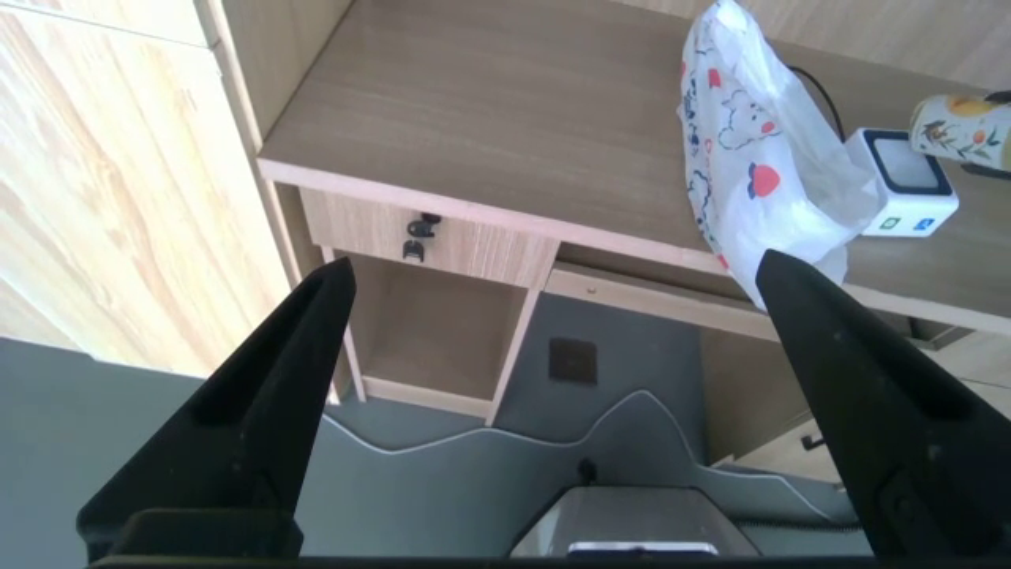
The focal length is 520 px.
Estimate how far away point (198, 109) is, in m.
0.46
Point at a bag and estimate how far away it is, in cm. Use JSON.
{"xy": [781, 192], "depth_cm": 41.8}
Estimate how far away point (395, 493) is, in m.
1.02
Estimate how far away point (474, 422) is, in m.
1.11
